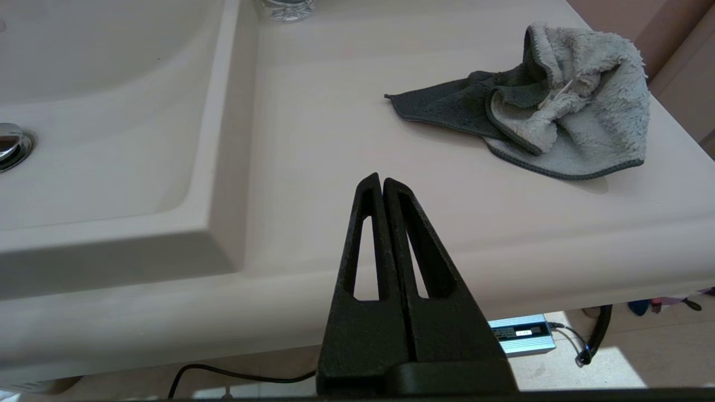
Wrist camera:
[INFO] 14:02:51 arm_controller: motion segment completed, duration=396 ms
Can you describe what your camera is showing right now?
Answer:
I see my black gripper over a white counter, with a basin on the left, a crumpled grey cloth on the right, and a silver-blue box with cables on the floor below.
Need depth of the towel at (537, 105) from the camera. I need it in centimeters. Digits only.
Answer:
29.1
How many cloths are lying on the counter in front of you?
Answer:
There is one cloth on the counter.
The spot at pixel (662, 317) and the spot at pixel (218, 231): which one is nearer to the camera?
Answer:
spot at pixel (218, 231)
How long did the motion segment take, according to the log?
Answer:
396 ms
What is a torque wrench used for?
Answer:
A torque wrench is used to tighten a bolt or nut to a specific torque.
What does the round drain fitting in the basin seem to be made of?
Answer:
Shiny metal, probably chrome-plated
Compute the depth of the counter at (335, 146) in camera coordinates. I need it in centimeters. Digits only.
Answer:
31.1
